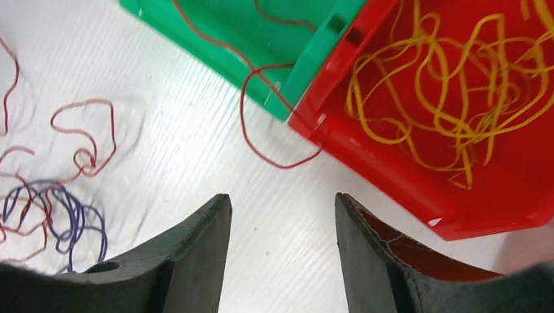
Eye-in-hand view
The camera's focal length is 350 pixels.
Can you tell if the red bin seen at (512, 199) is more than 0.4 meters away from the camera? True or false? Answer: false
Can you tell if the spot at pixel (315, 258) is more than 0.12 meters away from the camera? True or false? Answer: true
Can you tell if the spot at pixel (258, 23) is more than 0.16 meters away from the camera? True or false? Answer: true
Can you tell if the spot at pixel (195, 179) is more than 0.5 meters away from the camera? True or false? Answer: false
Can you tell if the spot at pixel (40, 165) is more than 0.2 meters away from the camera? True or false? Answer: true
